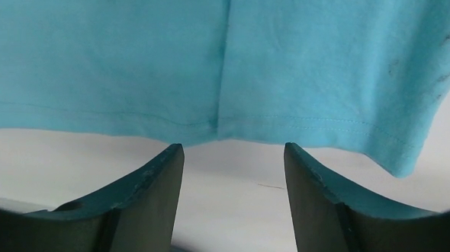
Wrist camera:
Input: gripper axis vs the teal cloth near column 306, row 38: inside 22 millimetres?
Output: no
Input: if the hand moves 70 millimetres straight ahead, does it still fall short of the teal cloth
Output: no
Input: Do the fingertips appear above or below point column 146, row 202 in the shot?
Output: above
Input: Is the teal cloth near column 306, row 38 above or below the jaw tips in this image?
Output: above
